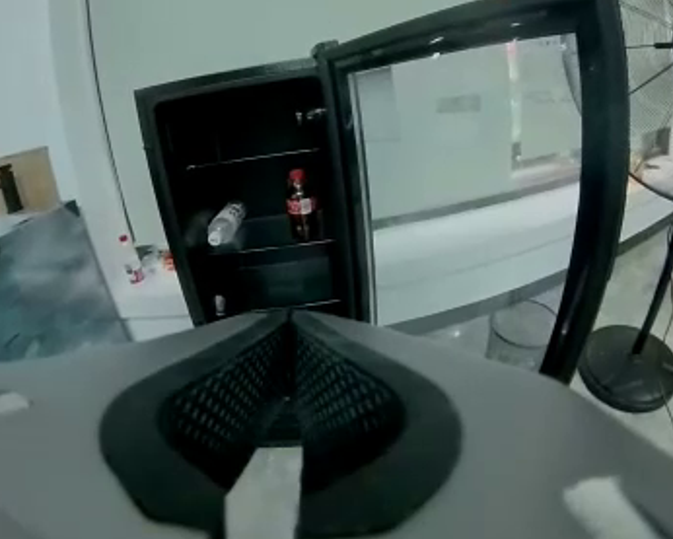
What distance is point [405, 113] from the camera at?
Approximately 384 mm.
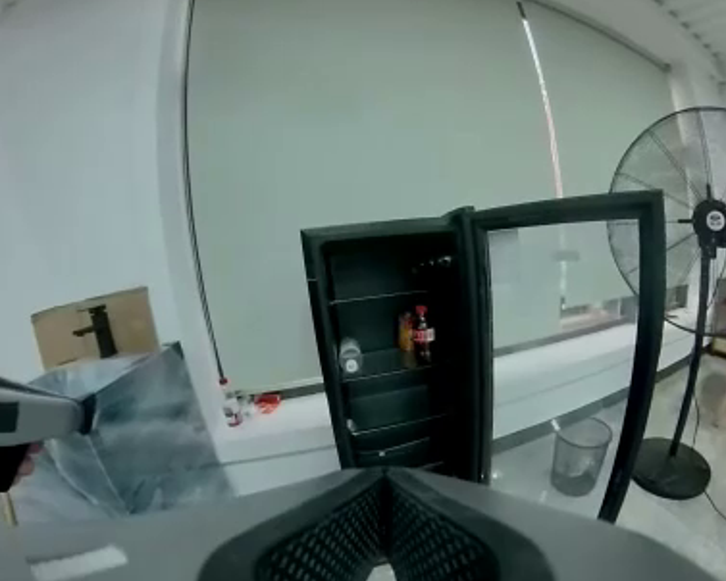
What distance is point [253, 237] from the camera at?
Approximately 1159 mm.
